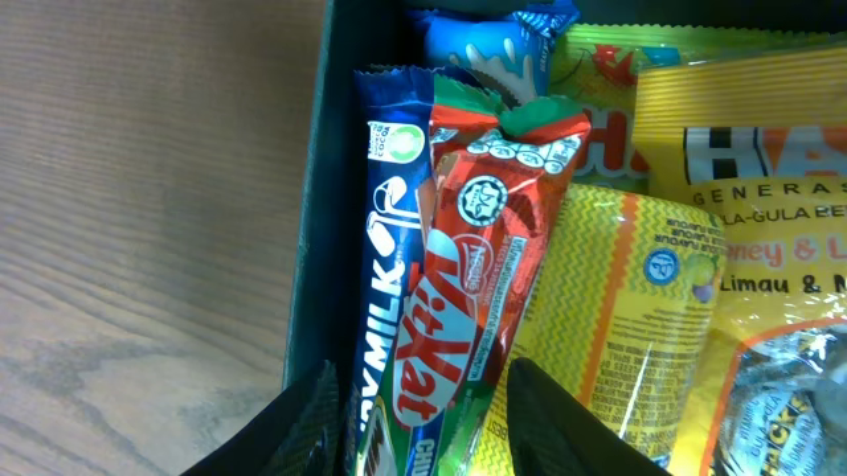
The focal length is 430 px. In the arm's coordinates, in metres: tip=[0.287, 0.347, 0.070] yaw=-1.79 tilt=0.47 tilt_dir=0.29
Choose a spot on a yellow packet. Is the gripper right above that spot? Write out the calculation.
Yellow packet: at (618, 312)
Spot straight below the gripper: (418, 393)
Offset right in the image ≈ 0.041 m
Offset up in the image ≈ 0.019 m
Image right, in the arm's axes = (cos(yaw), sin(yaw)) = (cos(-1.79), sin(-1.79)) = (-0.217, -0.976)
Image up, in the arm's axes = (-sin(yaw), cos(yaw)) = (0.976, -0.217)
Move = offset right × image right + offset up × image up = 0.041 × (-0.217, -0.976) + 0.019 × (0.976, -0.217) = (0.010, -0.044) m
Target = tip + move = (0.287, 0.347) + (0.010, -0.044) = (0.297, 0.303) m
Length of the move = √(0.010² + (-0.044)²) = 0.045 m
Lined up (within 0.02 m)? 0.045 ≥ 0.02, so no
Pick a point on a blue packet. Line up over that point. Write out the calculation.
Blue packet: at (500, 46)
Spot straight below the gripper: (418, 393)
Offset right in the image ≈ 0.015 m
Offset up in the image ≈ 0.088 m
Image right, in the arm's axes = (cos(yaw), sin(yaw)) = (cos(-1.79), sin(-1.79)) = (-0.217, -0.976)
Image up, in the arm's axes = (-sin(yaw), cos(yaw)) = (0.976, -0.217)
Move = offset right × image right + offset up × image up = 0.015 × (-0.217, -0.976) + 0.088 × (0.976, -0.217) = (0.083, -0.034) m
Target = tip + move = (0.287, 0.347) + (0.083, -0.034) = (0.370, 0.313) m
Length of the move = √(0.083² + (-0.034)²) = 0.090 m
Lined up to begin with (within 0.02 m)? 0.090 ≥ 0.02, so no
